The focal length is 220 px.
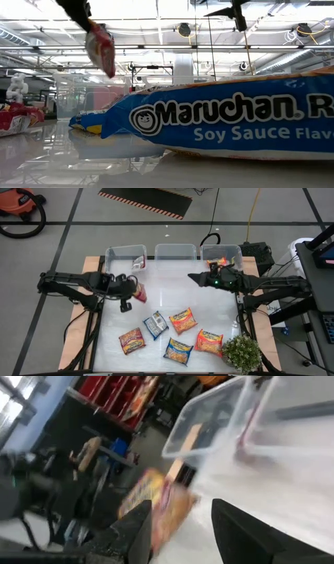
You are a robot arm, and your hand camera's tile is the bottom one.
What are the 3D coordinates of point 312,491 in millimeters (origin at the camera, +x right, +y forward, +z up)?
(255, 386, -37)

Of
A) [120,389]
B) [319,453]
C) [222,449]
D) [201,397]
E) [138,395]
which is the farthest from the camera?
[120,389]

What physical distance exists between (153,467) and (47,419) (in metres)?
2.53

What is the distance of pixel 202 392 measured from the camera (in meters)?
3.02

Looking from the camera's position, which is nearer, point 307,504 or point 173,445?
point 307,504

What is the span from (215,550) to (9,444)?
4.85m

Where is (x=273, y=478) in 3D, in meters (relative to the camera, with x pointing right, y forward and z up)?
(0.225, 0.465, -0.019)

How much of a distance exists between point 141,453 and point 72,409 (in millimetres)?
1598

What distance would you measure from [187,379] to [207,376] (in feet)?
3.11

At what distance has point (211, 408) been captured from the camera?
590mm

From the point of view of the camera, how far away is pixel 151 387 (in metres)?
2.88

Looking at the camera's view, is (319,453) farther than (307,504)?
No

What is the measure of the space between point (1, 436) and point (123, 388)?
8.168 feet

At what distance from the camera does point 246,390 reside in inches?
16.24

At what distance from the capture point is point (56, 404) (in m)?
4.21

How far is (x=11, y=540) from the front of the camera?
4281mm

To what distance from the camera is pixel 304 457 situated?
0.26 meters

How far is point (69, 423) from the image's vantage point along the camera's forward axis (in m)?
4.15

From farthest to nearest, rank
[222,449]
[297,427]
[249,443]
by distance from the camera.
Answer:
[297,427] > [222,449] > [249,443]

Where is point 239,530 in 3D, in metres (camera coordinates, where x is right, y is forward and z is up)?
(0.025, 0.076, -0.021)

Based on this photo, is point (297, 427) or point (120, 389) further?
point (120, 389)

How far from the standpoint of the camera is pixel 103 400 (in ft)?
13.48

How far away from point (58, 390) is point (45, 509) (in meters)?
4.61
